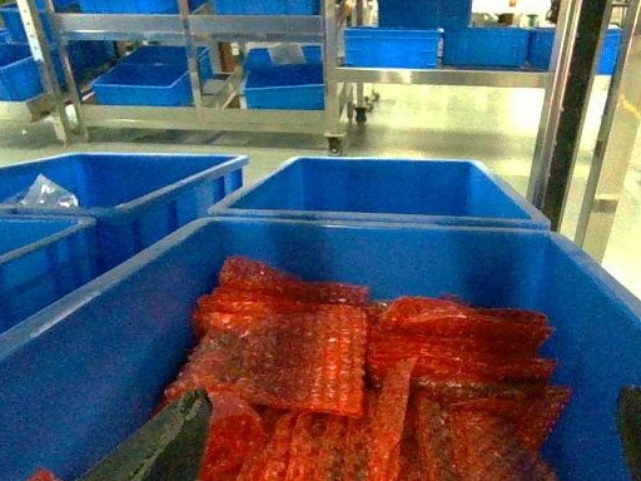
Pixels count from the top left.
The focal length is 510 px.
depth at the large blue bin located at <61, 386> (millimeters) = 272
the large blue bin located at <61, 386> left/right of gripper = left
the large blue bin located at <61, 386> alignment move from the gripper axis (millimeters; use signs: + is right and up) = (-175, -107)
